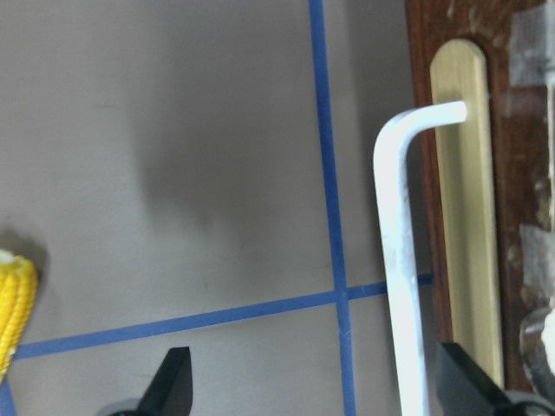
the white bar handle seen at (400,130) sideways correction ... right by 3 centimeters
